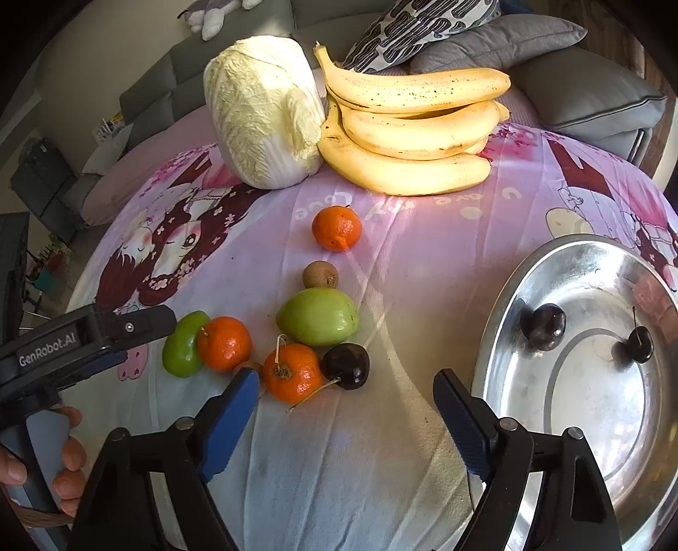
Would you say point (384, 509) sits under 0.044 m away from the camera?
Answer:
no
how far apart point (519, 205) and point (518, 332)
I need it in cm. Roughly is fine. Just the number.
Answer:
12
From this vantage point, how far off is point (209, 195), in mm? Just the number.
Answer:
300
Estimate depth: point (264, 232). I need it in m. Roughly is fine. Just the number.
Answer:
0.23
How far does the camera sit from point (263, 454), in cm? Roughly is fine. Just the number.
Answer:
14
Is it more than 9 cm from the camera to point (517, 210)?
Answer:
yes
